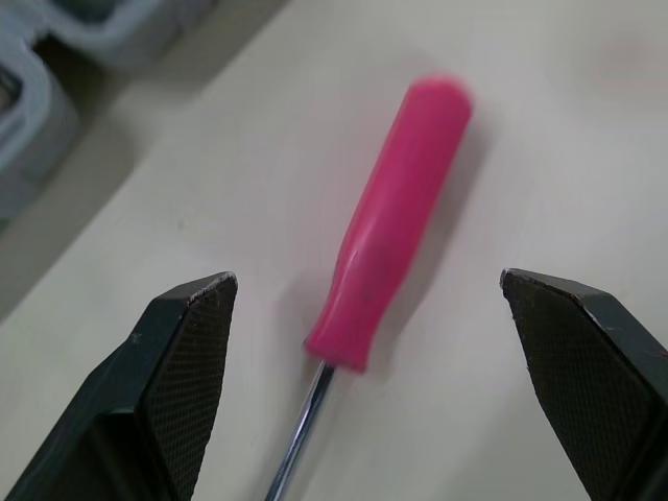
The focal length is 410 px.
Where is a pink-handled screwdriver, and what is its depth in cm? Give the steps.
Position in the image: (396, 220)
Endpoints: (333, 279), (389, 302)
Size in the image = sqrt((389 - 333)^2 + (302 - 279)^2) = 61 px
Real size ≈ 1.6 cm
Depth = focal length * real size / size in the image = 410 * 1.6 / 61 = 10.8 cm
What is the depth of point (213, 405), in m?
0.08
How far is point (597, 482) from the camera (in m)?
0.07
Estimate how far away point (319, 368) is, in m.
0.11
